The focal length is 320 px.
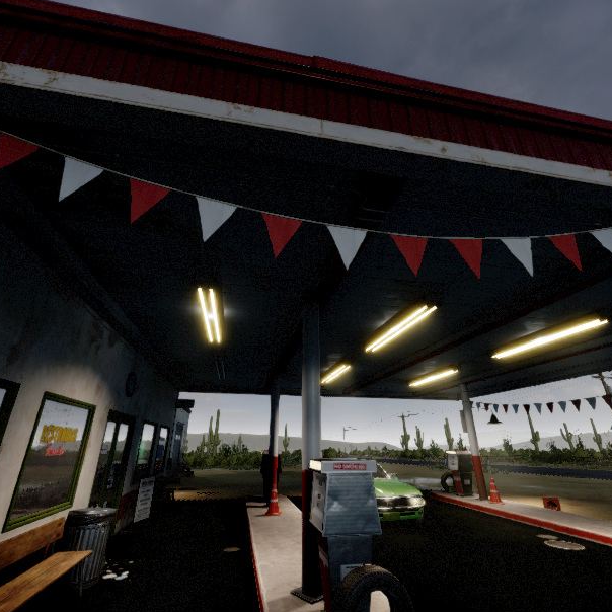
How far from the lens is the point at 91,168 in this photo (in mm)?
2346

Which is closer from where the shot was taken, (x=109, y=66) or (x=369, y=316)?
(x=109, y=66)

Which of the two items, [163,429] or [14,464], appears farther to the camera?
[163,429]

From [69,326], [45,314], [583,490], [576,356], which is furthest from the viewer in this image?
[583,490]

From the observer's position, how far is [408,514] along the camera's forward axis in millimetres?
7605

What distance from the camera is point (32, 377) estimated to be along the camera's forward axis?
3.99 meters

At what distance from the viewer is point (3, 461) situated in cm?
359

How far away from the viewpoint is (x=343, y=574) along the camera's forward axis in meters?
3.29

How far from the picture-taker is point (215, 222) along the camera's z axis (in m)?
2.38

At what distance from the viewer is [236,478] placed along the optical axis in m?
21.6

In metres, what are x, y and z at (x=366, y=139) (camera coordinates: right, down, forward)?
(0.46, -1.29, 2.52)

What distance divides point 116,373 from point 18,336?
323 centimetres

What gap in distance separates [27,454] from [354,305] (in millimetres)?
5174

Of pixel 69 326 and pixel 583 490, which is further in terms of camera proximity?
pixel 583 490

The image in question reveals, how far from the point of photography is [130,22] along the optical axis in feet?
7.80

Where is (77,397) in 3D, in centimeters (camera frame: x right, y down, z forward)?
(-367, 147, 514)

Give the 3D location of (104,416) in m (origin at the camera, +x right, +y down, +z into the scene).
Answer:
(-3.93, 2.17, 6.27)

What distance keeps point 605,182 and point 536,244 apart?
4.65 ft

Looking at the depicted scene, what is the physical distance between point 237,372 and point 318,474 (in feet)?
26.8

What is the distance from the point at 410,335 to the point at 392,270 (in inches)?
133

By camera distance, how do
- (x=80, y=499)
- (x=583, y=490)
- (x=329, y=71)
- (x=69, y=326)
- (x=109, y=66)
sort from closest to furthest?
(x=109, y=66), (x=329, y=71), (x=69, y=326), (x=80, y=499), (x=583, y=490)

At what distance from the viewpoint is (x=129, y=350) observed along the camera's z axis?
735 cm

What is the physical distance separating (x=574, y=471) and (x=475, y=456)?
1867 cm
